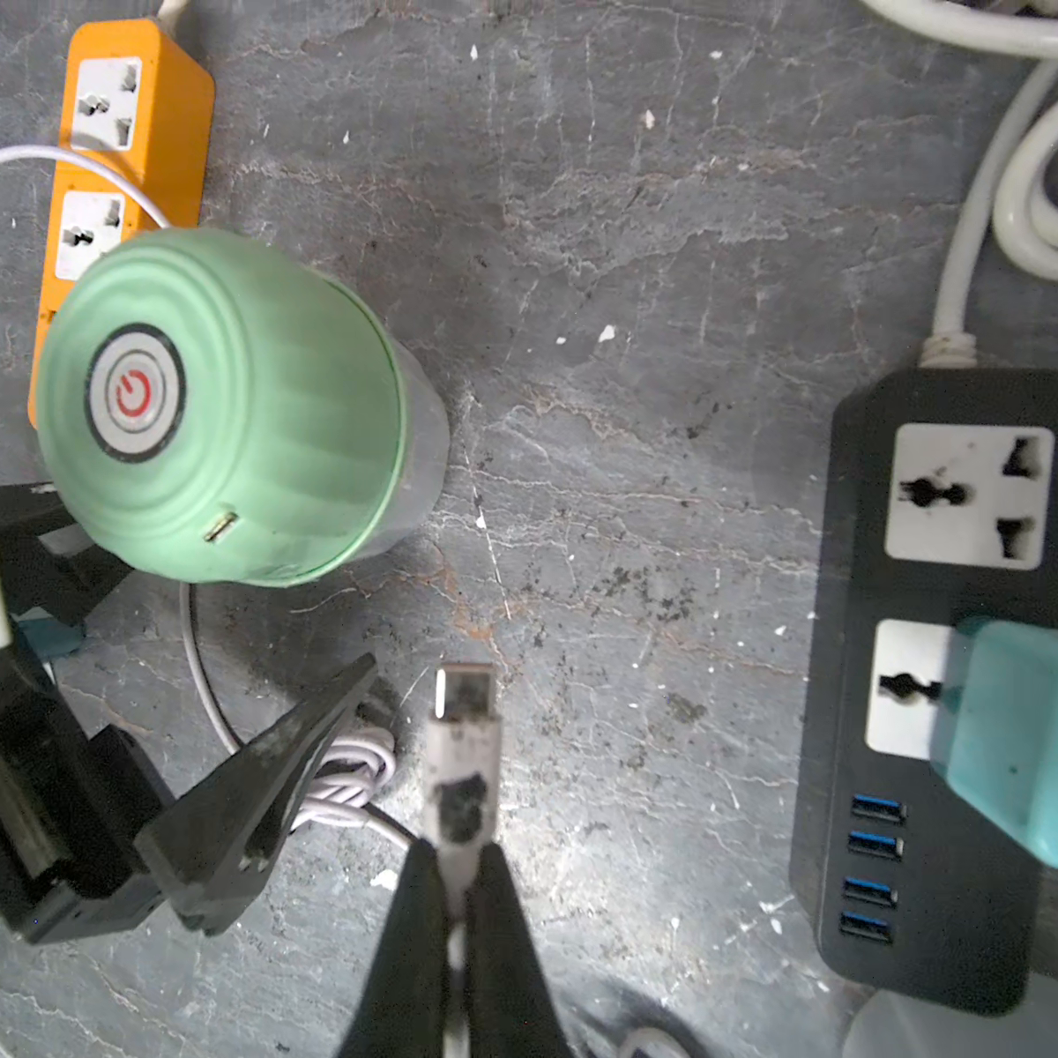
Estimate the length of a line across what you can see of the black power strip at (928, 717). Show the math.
True span ~ 15.7 cm
Edge pixels: (898, 991), (968, 369)
Apparent span = sqrt((968 - 898)**2 + (991 - 369)**2) = 626 px
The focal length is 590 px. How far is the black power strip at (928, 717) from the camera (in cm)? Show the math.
Distance from the camera = focal length * true span / apparent span = 590 * 15.7 / 626 = 14.8 cm
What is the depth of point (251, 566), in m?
0.150
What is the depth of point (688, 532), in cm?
20.3
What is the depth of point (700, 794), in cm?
20.4
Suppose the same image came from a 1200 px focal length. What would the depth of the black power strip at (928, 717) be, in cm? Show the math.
Distance from the camera = focal length * true span / apparent span = 1200 * 15.7 / 626 = 30.1 cm
